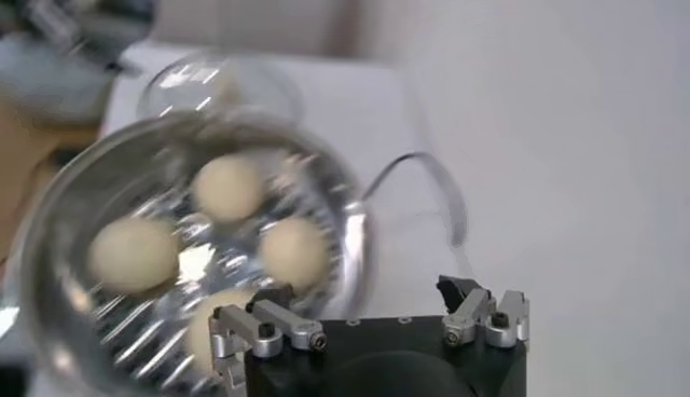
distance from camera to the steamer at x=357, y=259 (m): 0.34
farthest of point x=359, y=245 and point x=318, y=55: point x=318, y=55
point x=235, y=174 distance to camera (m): 0.38
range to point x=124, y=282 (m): 0.33
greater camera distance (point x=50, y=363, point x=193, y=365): point x=193, y=365
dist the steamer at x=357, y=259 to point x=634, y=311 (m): 0.26
